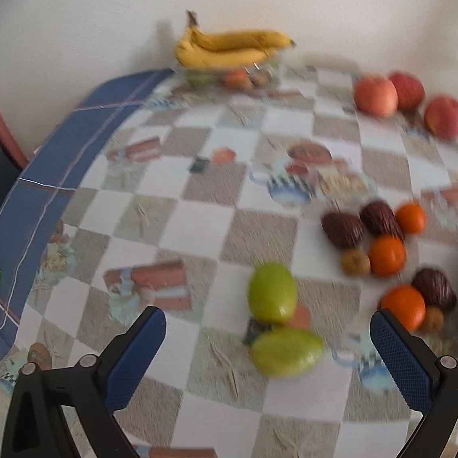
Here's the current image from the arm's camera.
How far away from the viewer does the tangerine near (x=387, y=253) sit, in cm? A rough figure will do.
Depth: 19 cm.

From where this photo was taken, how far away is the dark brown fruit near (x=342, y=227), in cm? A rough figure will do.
Maybe 20 cm.

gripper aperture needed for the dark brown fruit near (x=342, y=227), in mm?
32 mm or so.

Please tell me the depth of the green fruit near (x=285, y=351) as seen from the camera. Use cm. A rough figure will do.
The camera is 15 cm from the green fruit near (x=285, y=351).

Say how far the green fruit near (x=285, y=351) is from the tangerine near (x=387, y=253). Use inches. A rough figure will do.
It comes to 4 in.

